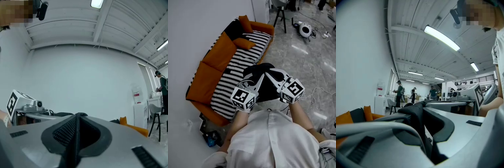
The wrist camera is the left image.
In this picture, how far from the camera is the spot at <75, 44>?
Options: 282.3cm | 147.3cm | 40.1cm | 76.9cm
147.3cm

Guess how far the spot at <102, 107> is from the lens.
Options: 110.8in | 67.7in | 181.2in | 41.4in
41.4in

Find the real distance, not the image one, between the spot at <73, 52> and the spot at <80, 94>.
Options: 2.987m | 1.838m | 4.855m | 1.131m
1.131m

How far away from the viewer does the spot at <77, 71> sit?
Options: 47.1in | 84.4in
47.1in

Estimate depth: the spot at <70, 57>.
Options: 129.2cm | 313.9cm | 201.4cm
129.2cm

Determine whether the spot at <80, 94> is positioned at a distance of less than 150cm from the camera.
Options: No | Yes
Yes

